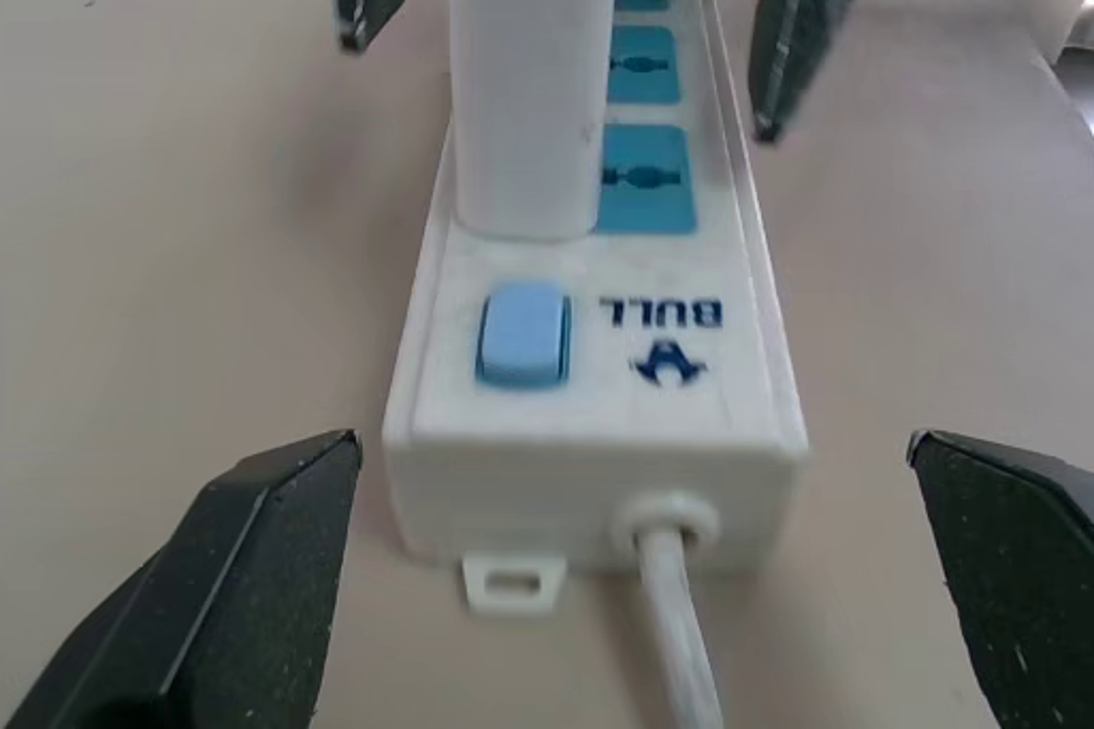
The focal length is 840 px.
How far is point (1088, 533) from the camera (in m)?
0.070
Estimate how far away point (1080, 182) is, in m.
0.206
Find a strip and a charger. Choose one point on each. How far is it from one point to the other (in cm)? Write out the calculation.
Strip: pixel (598, 342), depth ≈ 12.3 cm
Charger: pixel (534, 67), depth ≈ 11.7 cm
Offset in the image plane ≈ 3.9 cm
Depth offset = 12.3 - 11.7 = 0.6 cm
Total distance = √(offset in the image plane² + depth offset²) = √(3.9² + 0.6²) = 3.9 cm
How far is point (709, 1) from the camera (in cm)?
19.2
